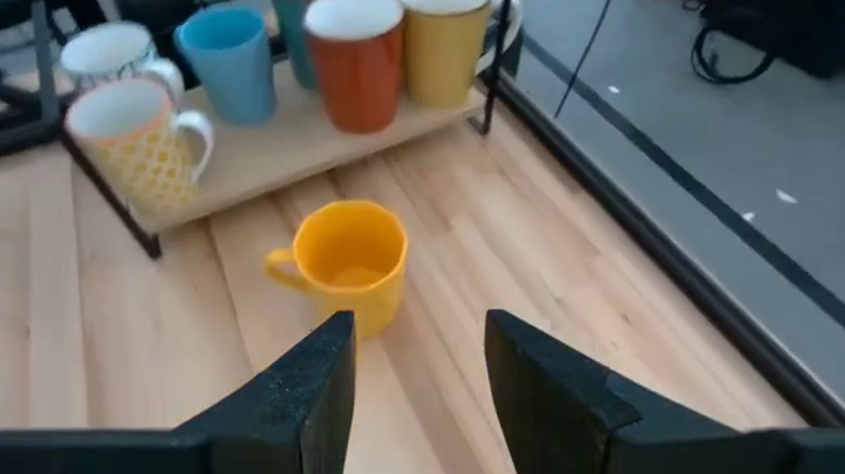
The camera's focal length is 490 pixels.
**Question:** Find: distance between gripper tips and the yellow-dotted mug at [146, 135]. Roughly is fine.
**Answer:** 36 centimeters

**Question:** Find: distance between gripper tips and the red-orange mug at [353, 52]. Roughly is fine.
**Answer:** 39 centimeters

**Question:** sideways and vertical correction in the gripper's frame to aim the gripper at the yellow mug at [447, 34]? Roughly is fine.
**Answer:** 5 centimeters right and 8 centimeters up

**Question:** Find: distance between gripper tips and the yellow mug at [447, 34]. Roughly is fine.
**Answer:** 42 centimeters

